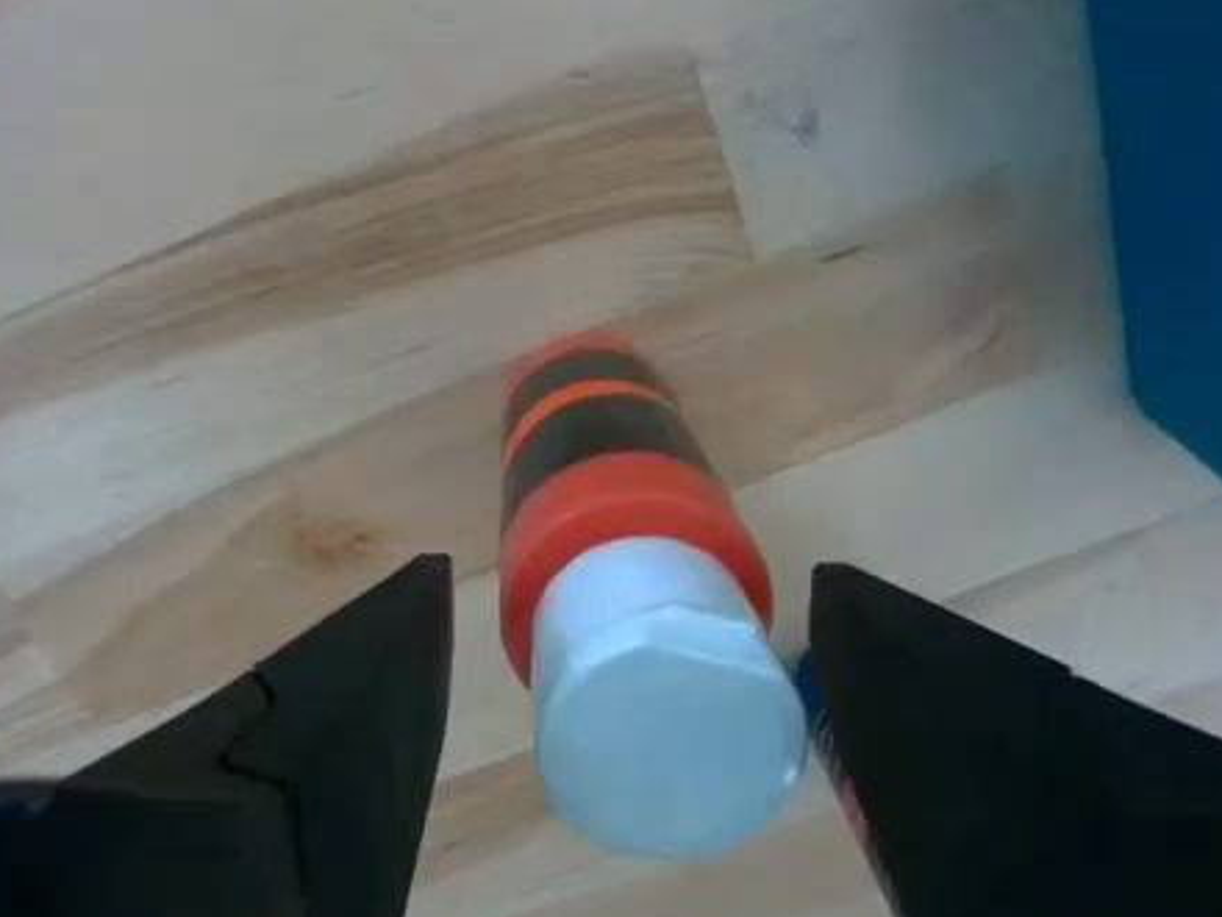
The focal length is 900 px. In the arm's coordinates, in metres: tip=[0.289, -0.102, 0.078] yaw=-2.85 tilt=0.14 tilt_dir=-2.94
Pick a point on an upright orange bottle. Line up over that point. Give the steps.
Upright orange bottle: at (615, 557)
Going straight down, the gripper lands at: (635, 596)
Offset right in the image ≈ -0.003 m
Offset up in the image ≈ 0.009 m
Image right, in the arm's axes = (cos(yaw), sin(yaw)) = (cos(-2.85), sin(-2.85)) = (-0.958, -0.287)
Image up, in the arm's axes = (-sin(yaw), cos(yaw)) = (0.287, -0.958)
Move = offset right * image right + offset up * image up = -0.003 * (-0.958, -0.287) + 0.009 * (0.287, -0.958) = (0.005, -0.008) m
New position = tip + move = (0.289, -0.102) + (0.005, -0.008) = (0.294, -0.110) m
Length of the move = sqrt(0.005^2 + (-0.008)^2) = 0.009 m
Lined up already (within 0.02 m)? 0.009 < 0.02, so yes
